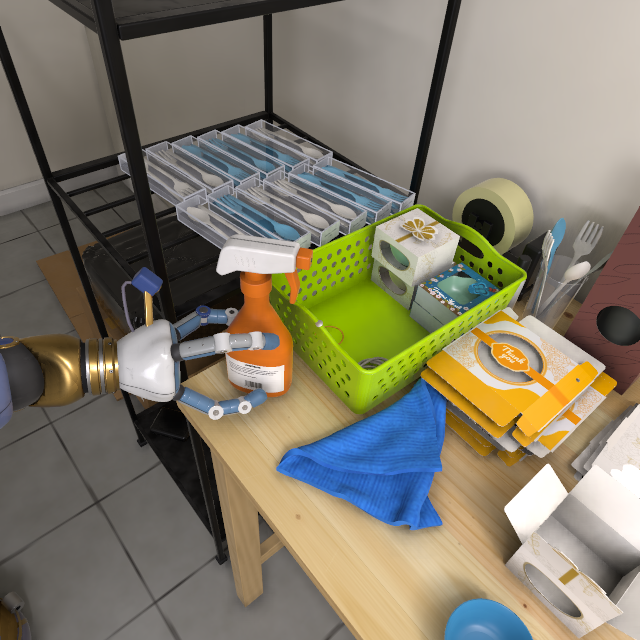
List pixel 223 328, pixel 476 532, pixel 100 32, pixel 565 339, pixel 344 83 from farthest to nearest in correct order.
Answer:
pixel 223 328 > pixel 344 83 > pixel 565 339 > pixel 476 532 > pixel 100 32

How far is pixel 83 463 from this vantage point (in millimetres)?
1379

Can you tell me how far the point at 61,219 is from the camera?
2.932ft

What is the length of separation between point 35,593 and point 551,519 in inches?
44.80

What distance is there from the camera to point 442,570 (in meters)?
0.52

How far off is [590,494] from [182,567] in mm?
999

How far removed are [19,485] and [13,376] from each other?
1.04 meters

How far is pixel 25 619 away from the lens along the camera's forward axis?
1036mm

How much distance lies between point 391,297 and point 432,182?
0.956 ft

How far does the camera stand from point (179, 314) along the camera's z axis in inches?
25.28

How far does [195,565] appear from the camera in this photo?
1216mm

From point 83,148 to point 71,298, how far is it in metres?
0.77

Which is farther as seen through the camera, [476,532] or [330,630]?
[330,630]

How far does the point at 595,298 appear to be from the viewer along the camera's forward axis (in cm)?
65.4

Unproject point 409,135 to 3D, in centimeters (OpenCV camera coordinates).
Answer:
(16.4, -33.8, 94.9)

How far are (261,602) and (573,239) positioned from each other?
99.5 centimetres

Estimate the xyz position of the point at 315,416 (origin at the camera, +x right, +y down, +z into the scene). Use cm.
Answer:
(-0.6, 11.9, 63.7)

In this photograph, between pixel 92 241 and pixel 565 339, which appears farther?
pixel 92 241

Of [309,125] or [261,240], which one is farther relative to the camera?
[309,125]

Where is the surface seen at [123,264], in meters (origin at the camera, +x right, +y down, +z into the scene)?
(-0.266, -0.075, 0.701)

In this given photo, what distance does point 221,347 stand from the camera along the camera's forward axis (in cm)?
51.9

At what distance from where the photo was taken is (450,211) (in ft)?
3.12

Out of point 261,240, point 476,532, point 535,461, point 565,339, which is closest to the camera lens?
point 261,240
